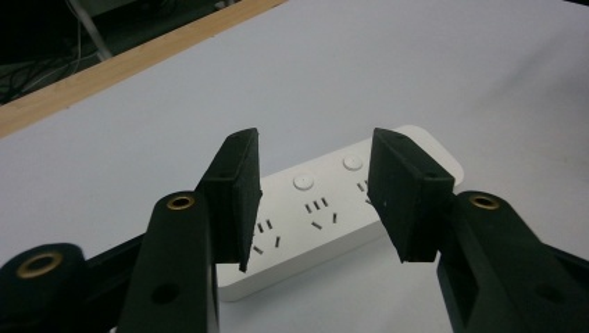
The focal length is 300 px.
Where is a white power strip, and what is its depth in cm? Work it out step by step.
Position in the image: (317, 218)
Opposite edges: (275, 173), (315, 265)
Span in the image = √((315 − 275)² + (265 − 173)²) = 100 px
Physical span ≈ 7.4 cm
Depth = focal length × physical span ÷ span in the image = 300 × 7.4 ÷ 100 = 22.2 cm
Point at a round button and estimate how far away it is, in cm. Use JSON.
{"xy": [352, 161], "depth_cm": 23.6}
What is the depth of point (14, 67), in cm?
154.9
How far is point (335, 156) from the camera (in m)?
0.24
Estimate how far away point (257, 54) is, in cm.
39.8
